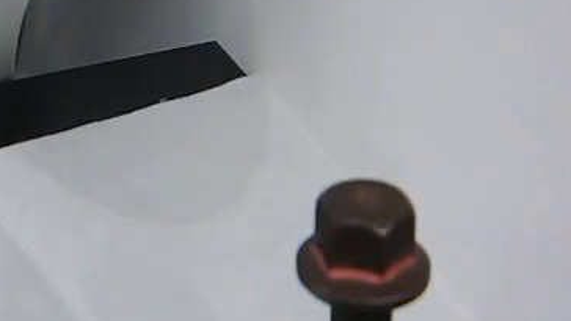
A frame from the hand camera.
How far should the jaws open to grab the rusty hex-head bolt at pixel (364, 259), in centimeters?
1.5 cm.
